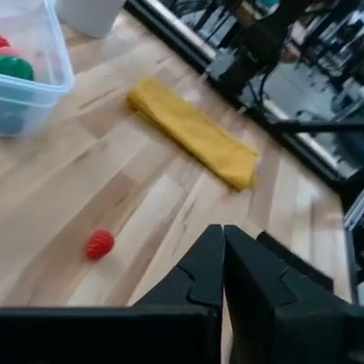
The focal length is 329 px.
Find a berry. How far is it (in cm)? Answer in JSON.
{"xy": [99, 244], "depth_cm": 29.6}
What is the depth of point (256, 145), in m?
0.666
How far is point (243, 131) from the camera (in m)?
0.671
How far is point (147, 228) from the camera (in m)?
0.364
